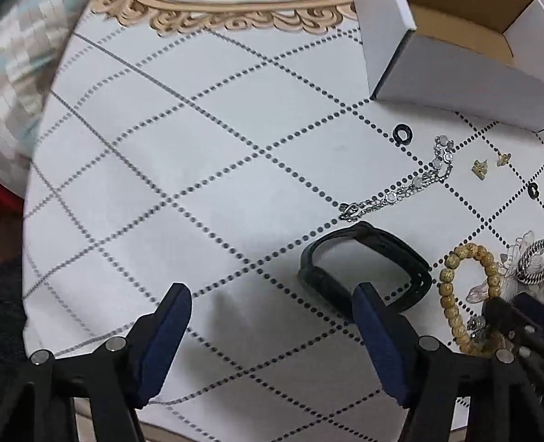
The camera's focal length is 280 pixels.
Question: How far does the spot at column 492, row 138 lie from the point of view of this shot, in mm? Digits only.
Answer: 164

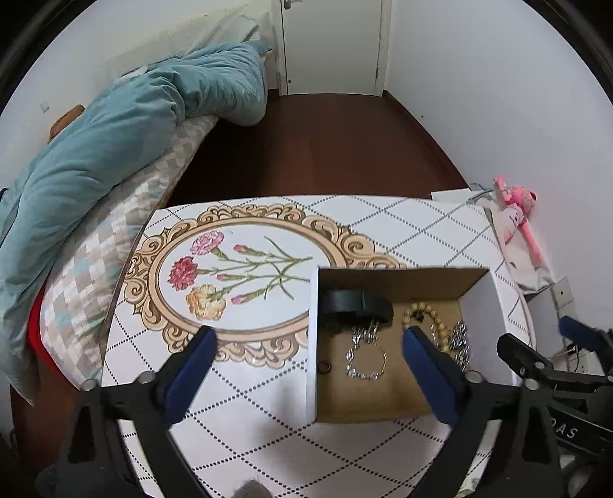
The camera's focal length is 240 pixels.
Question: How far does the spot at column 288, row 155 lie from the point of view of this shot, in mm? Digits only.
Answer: 1147

